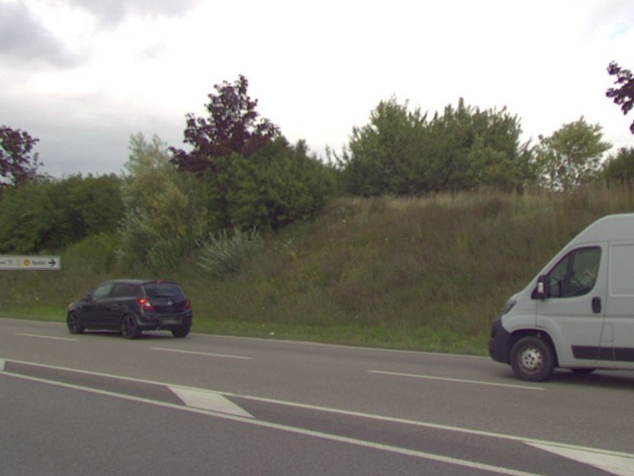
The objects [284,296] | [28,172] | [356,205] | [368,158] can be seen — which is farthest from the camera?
[28,172]

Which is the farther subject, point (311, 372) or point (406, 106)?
point (406, 106)

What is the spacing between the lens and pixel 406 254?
24.9 meters

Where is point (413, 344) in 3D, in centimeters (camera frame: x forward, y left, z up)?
(1969, -252, -267)

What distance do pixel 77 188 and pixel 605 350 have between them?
34377mm

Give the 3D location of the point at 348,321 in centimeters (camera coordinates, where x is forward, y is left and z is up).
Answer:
(2218, -94, -237)

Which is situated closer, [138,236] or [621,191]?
[621,191]

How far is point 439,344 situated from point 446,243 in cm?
573

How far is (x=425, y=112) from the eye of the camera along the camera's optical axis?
42.1 meters

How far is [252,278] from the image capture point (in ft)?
89.7

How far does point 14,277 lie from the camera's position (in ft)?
132

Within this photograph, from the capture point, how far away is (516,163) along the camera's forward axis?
33.3 m

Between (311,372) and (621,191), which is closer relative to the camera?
(311,372)

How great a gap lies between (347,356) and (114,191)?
2496 cm

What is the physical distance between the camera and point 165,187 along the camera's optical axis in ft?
103

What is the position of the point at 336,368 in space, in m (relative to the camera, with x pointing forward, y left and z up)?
(12.86, -0.34, -2.14)

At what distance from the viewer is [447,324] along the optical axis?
2017 cm

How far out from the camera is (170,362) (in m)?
13.5

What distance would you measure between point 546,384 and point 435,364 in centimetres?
307

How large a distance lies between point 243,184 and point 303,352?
15.1 metres

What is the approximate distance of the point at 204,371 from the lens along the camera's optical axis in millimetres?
12165

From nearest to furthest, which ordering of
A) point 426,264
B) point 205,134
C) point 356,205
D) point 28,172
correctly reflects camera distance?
1. point 426,264
2. point 356,205
3. point 205,134
4. point 28,172

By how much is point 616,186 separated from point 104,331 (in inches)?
695
